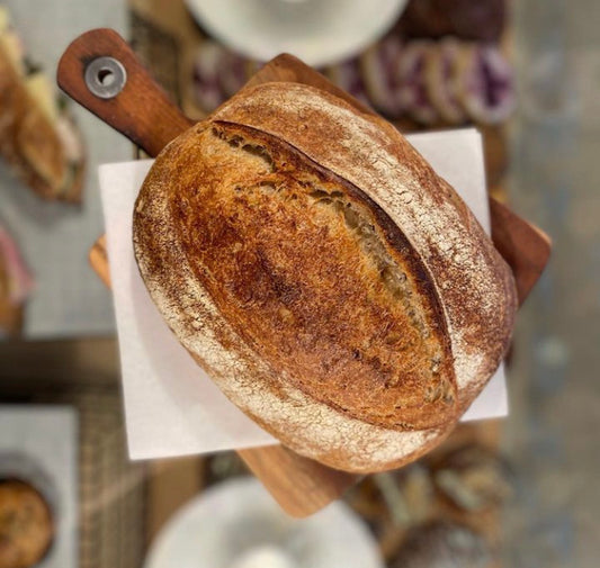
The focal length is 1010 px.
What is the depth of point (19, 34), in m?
0.790
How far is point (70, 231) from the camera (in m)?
0.836
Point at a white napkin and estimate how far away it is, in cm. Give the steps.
Location: (177, 376)
Opposite edges: (123, 379), (484, 187)
Size in pixels = √((484 - 123)² + (379 - 187)²) = 409 px
Physical size ≈ 26.4 cm
Distance from the camera = focal length · physical size / size in pixels = 1010 · 26.4 / 409 = 65.2 cm
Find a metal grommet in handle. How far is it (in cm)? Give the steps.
Location: (106, 77)
Opposite edges: (91, 62), (118, 92)
Size in pixels = √((118 - 91)² + (92 - 62)²) = 40 px
Physical size ≈ 2.6 cm
Distance from the camera = focal length · physical size / size in pixels = 1010 · 2.6 / 40 = 65.7 cm
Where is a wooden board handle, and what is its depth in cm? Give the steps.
Location: (133, 97)
Opposite edges: (71, 44), (172, 138)
Size in pixels = √((172 - 71)² + (138 - 44)²) = 138 px
Physical size ≈ 8.8 cm
Distance from the camera = focal length · physical size / size in pixels = 1010 · 8.8 / 138 = 64.4 cm
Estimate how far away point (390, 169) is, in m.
0.569
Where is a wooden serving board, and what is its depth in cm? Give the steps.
Location: (159, 131)
Opposite edges: (98, 29), (355, 481)
Size in pixels = √((355 - 98)² + (481 - 29)²) = 520 px
Physical size ≈ 33.8 cm
Distance from the camera = focal length · physical size / size in pixels = 1010 · 33.8 / 520 = 65.7 cm
